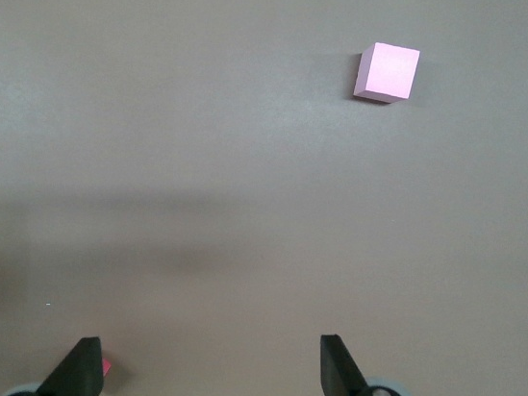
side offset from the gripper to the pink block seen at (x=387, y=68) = right 210 mm
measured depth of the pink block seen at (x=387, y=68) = 483 mm
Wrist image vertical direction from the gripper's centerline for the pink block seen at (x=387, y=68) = up
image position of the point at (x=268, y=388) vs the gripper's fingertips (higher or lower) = lower
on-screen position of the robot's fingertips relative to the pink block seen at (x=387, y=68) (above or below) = below
